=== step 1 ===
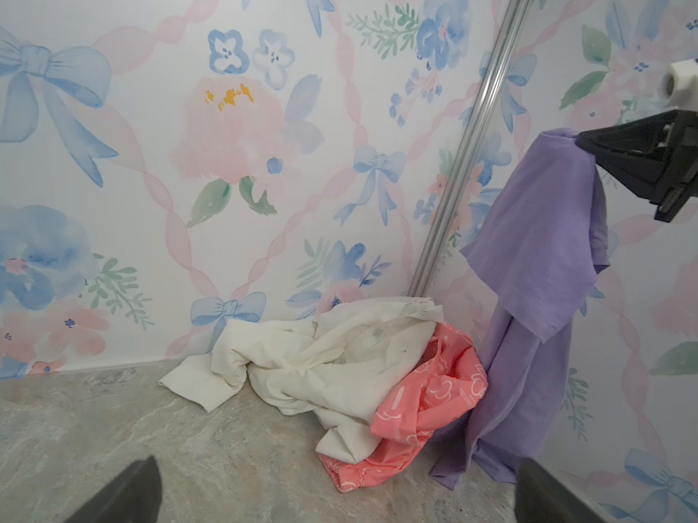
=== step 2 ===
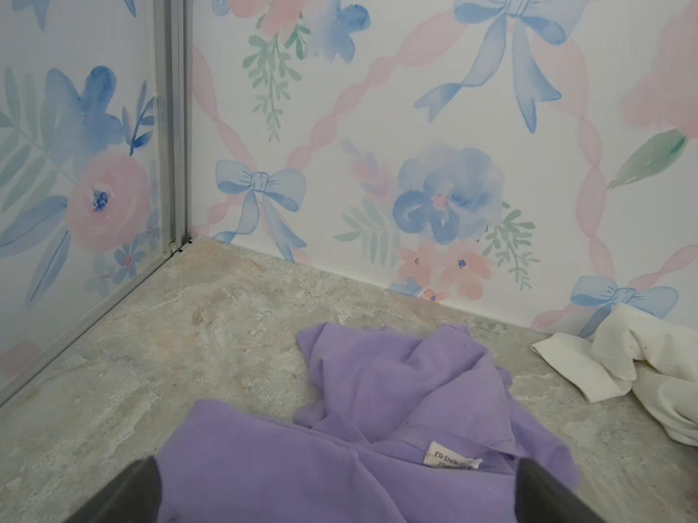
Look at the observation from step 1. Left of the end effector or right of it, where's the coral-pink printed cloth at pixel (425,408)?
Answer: That's right.
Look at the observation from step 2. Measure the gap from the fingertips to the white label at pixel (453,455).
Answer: The white label at pixel (453,455) is 0.223 m away.
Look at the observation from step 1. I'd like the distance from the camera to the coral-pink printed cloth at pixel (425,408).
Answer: It's 0.471 m away.
